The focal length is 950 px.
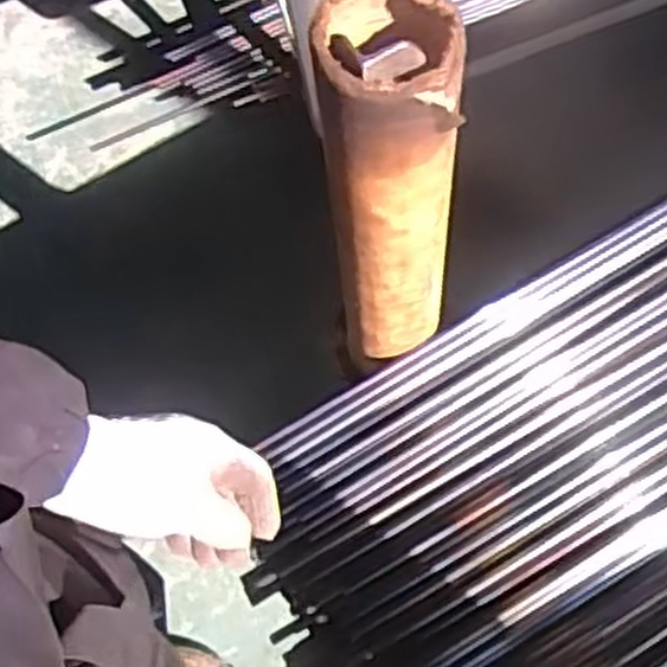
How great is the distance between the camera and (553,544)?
77.4 cm

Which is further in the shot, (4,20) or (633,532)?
(4,20)

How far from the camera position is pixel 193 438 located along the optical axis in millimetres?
583

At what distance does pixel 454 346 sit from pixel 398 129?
379mm

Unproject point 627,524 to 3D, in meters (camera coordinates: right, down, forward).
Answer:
(0.244, 0.158, 0.780)

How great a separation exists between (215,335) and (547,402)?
95.5 centimetres

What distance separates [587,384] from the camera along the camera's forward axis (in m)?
0.854

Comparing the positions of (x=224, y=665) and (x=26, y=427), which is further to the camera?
(x=224, y=665)

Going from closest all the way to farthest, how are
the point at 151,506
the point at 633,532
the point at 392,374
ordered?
the point at 151,506 < the point at 633,532 < the point at 392,374

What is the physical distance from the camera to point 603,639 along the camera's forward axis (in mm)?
746

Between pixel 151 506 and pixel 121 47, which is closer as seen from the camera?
pixel 151 506

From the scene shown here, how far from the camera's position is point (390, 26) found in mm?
574

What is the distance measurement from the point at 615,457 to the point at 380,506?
0.206m

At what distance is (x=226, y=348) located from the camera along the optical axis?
1705 millimetres

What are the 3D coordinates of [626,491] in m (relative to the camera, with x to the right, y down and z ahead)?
(0.247, 0.133, 0.794)

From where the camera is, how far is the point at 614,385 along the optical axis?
0.849 meters

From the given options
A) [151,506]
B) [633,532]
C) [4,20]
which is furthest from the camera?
[4,20]

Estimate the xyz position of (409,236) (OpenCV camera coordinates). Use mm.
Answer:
(53, -67, 663)

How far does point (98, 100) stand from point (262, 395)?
2.229ft

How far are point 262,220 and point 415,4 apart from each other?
3.911ft

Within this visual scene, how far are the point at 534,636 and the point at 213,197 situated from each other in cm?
118.5

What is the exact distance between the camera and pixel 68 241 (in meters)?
1.790

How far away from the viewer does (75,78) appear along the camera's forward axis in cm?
191.9
